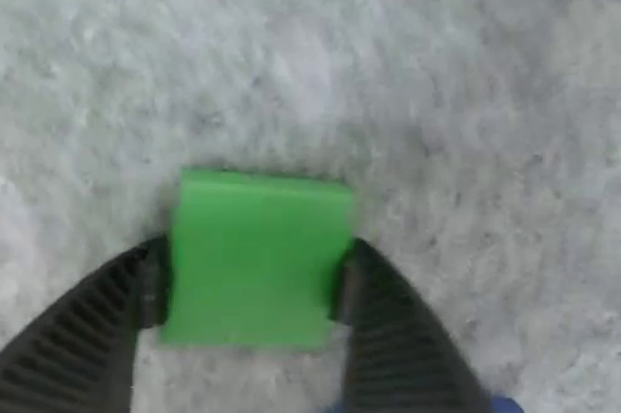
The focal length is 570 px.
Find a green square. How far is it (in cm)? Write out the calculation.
Position in the image: (258, 242)
Endpoints: (171, 255), (335, 270)
Size in pixels = sqrt((335 - 171)^2 + (270 - 255)^2) = 165 px
True size ≈ 3.2 cm
Distance from the camera = focal length * true size / size in pixels = 570 * 3.2 / 165 = 11.1 cm
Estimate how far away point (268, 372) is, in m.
0.13
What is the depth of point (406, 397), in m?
0.09
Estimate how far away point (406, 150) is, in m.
0.12
